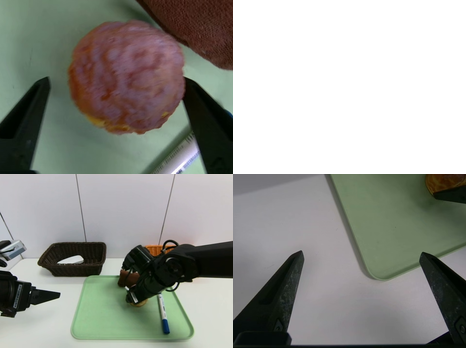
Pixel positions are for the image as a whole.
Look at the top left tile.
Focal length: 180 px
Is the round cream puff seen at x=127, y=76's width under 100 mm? Yes
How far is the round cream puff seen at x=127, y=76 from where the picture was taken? 0.089 m
